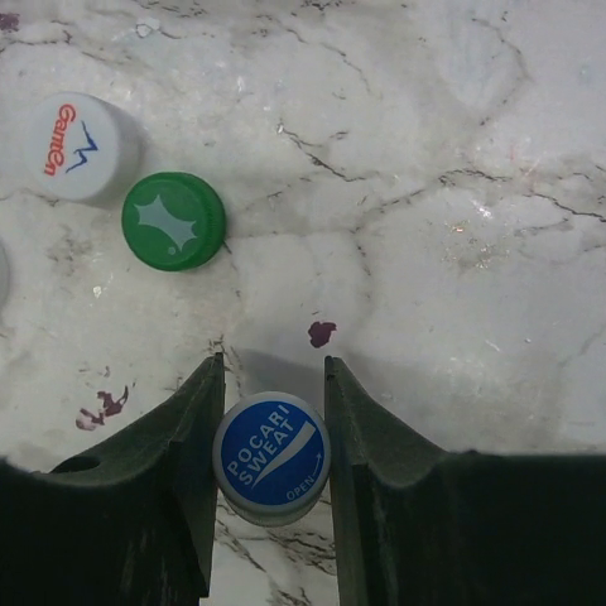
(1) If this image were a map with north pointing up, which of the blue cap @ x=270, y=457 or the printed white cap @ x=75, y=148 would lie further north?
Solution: the printed white cap
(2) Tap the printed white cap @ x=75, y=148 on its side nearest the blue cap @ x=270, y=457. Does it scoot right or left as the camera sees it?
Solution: left
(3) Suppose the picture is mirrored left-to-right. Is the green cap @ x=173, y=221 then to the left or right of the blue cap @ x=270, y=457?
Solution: right
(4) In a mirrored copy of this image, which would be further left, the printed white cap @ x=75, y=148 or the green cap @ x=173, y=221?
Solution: the green cap
